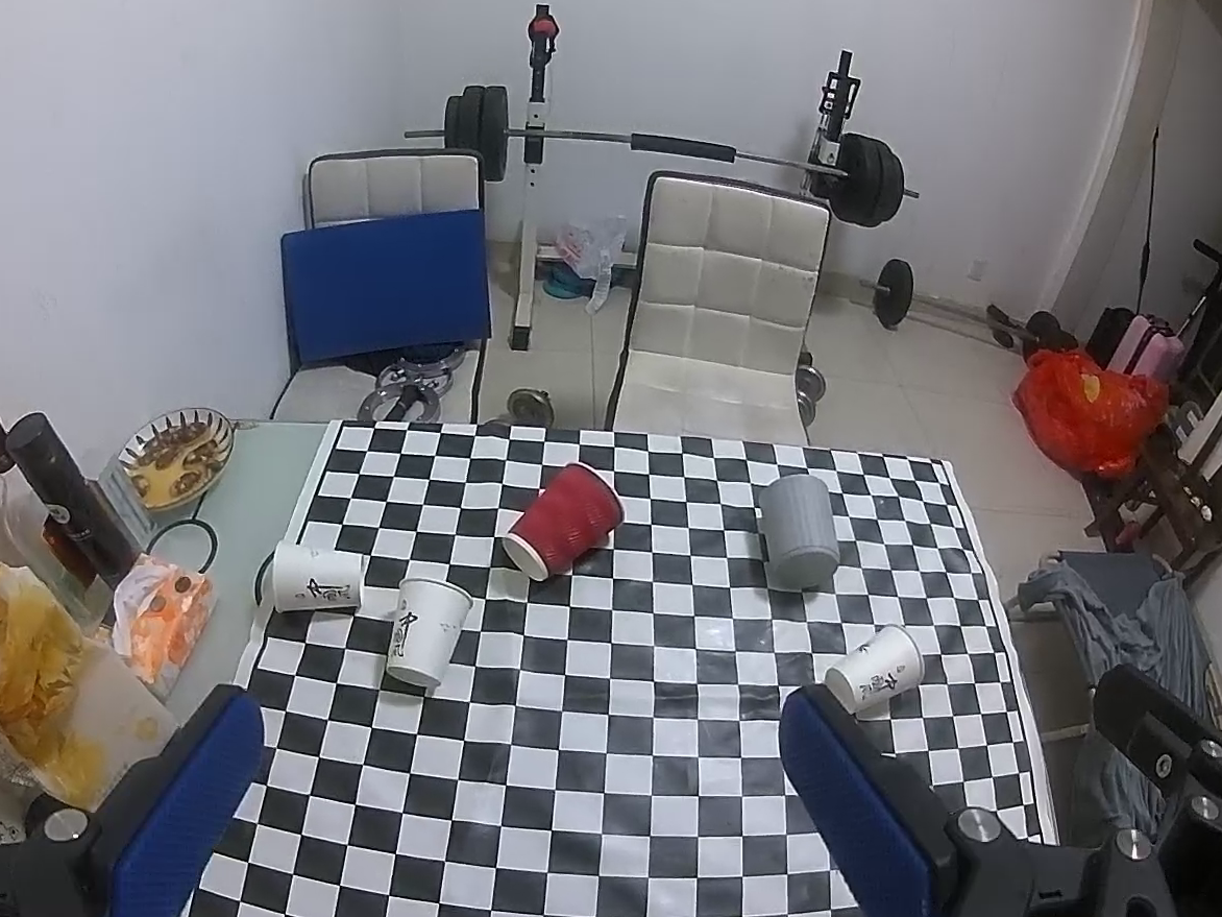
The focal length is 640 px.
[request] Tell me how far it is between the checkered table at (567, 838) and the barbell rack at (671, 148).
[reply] Roughly 197.1 cm.
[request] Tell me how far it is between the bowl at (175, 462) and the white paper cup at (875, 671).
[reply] Roughly 88.9 cm.
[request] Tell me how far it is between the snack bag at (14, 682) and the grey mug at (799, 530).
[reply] Roughly 74.9 cm.
